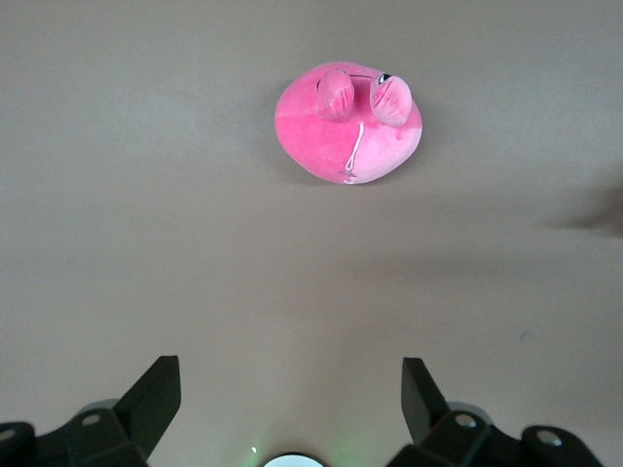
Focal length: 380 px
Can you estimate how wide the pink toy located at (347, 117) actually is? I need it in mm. 182 millimeters
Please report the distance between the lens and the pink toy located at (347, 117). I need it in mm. 421 millimeters
